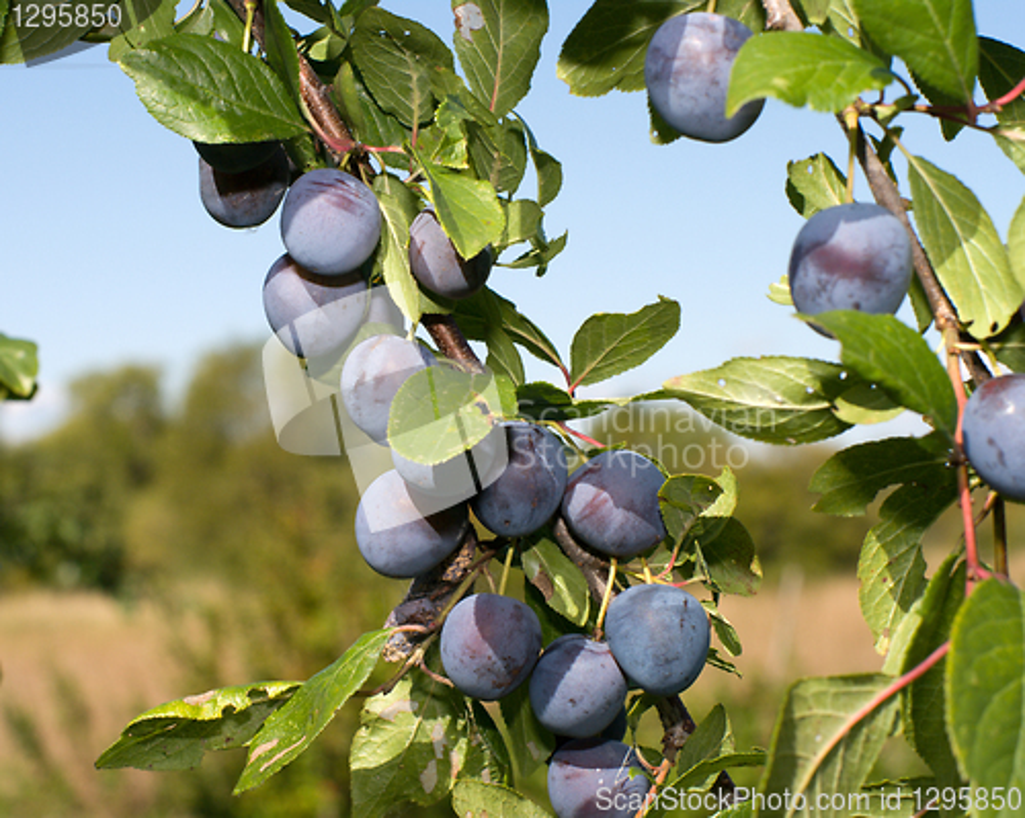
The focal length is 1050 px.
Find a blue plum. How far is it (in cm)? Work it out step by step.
Pixel: (698, 76)
Edge pixels: (685, 15), (710, 140)
Apparent span = √((710 − 685)² + (140 − 15)²) = 127 px
True span ≈ 3.0 cm
Distance = focal length × true span ÷ apparent span = 1050 × 3.0 ÷ 127 = 24.8 cm
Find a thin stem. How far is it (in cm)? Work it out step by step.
Pixel: (884, 696)
Edge pixels: (816, 755), (950, 644)
Apparent span = √((950 − 816)² + (755 − 644)²) = 174 px
True span ≈ 3.6 cm
Distance = focal length × true span ÷ apparent span = 1050 × 3.6 ÷ 174 = 21.7 cm
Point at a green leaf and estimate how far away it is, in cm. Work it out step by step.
Pixel: (931, 683)
Edge pixels: (937, 784), (944, 560)
Apparent span = √((944 − 937)² + (784 − 560)²) = 224 px
True span ≈ 4.6 cm
Distance = focal length × true span ÷ apparent span = 1050 × 4.6 ÷ 224 = 21.6 cm
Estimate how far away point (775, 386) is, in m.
0.235
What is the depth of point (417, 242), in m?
0.273
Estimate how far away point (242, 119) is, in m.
0.255
